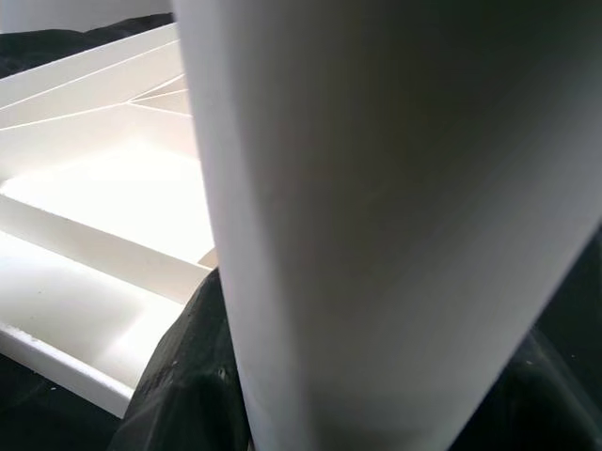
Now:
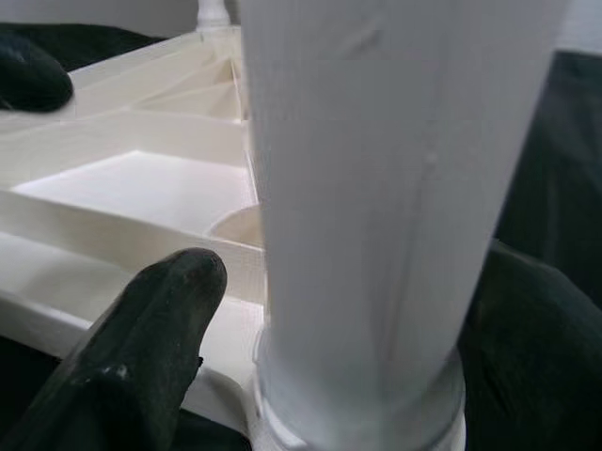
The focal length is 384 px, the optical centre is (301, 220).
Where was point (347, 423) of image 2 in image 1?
out of view
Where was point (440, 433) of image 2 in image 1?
out of view
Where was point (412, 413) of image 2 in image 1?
out of view
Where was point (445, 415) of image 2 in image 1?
out of view
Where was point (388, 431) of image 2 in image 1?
out of view
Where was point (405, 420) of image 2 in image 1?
out of view
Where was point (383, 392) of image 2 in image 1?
out of view
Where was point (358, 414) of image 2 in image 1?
out of view
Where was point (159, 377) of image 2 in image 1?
on the gripper
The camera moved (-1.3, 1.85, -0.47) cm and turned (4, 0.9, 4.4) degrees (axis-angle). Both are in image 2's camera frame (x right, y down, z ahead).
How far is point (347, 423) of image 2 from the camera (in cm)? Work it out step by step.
Same point in image 1: out of view, so can't triangulate
Depth ≈ 7.0 cm
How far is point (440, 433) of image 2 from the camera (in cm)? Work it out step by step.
Same point in image 1: out of view, so can't triangulate
Depth ≈ 7.2 cm
